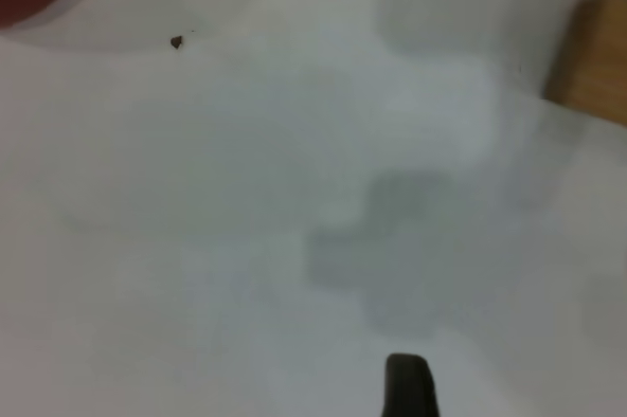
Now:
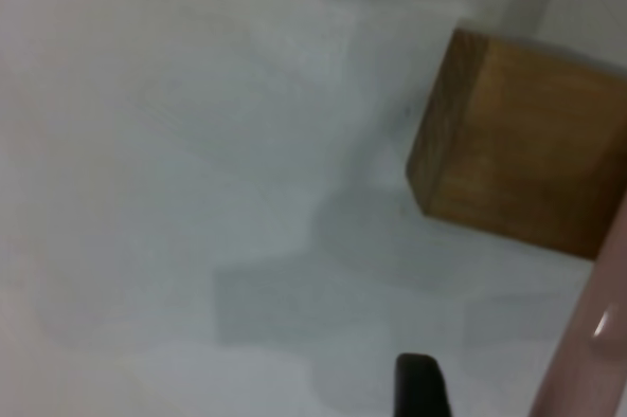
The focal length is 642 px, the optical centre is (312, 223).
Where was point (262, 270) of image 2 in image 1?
[413, 180]
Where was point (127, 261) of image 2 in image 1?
[318, 170]
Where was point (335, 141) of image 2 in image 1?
[474, 85]
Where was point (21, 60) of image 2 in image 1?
[268, 25]
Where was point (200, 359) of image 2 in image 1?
[361, 247]
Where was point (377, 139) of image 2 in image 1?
[505, 85]
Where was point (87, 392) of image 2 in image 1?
[277, 268]
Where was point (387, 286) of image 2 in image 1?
[504, 196]
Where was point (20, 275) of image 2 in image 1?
[244, 177]
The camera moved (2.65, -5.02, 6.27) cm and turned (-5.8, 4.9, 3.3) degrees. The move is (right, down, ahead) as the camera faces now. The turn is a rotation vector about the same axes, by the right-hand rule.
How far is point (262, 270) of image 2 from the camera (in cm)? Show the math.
In image 1: (413, 180)
Lens distortion: small
Without the rotation = (413, 180) rotated by (5.8, -4.9, -3.3) degrees = (354, 111)
Parallax in y = 111 - 270 = -159 px
Pixels from centre = 111 - 223 = -112 px
Depth = (focal length * move down - pixels from centre * move ahead) / parallax = (642 * (-5.02) - (-112) * 6.27) / (-159) = (-3222.84 - (-702.24)) / (-159) = -2520.6 / (-159) = 15.9 cm
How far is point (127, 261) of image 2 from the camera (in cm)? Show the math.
In image 1: (318, 170)
Lens distortion: small
Without the rotation = (318, 170) rotated by (5.8, -4.9, -3.3) degrees = (258, 105)
Parallax in y = 105 - 261 = -156 px
Pixels from centre = 105 - 223 = -118 px
Depth = (focal length * move down - pixels from centre * move ahead) / parallax = (642 * (-5.02) - (-118) * 6.27) / (-156) = (-3222.84 - (-739.86)) / (-156) = -2482.98 / (-156) = 15.9 cm
